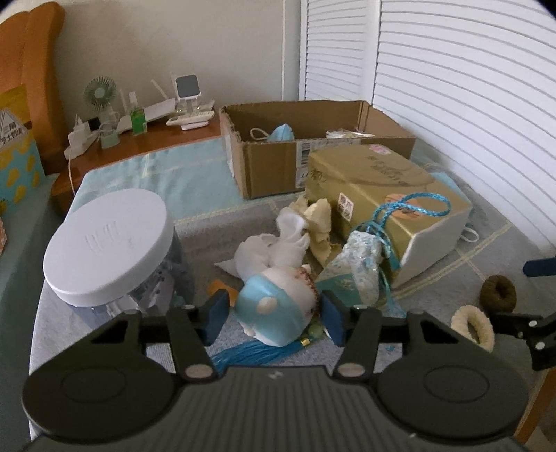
Grasp planning: width of the round plush toy seen at (275, 306)?
=> 1.7 in
In three-dimensional space, how far apart are the round plush toy seen at (275, 306) and the cardboard carton seen at (356, 184)?
=> 4.5 in
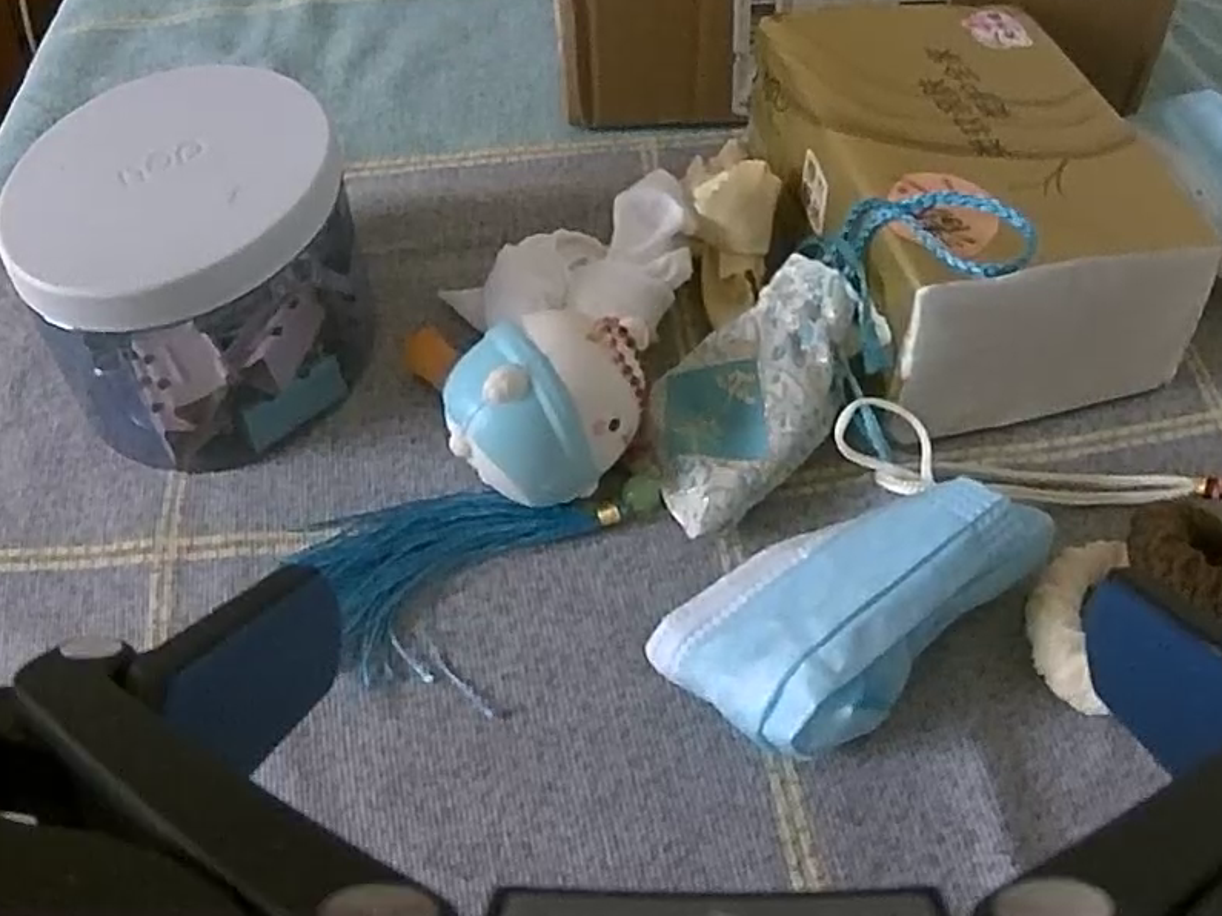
Grasp planning: width of the blue face mask seen at (809, 635)?
=> 1.5 in
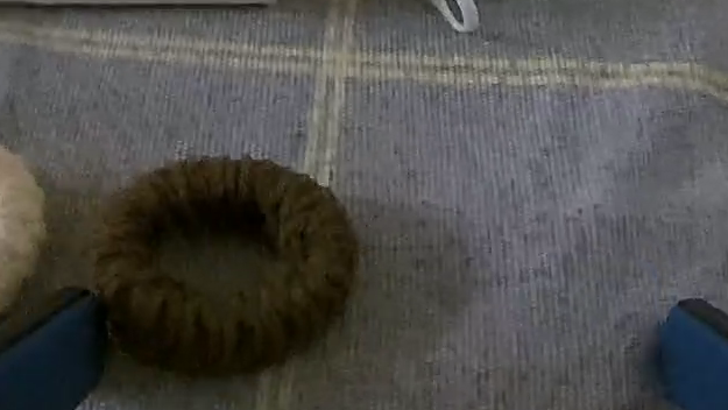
Grasp planning: width of the brown scrunchie seen at (181, 330)?
=> 1.8 in
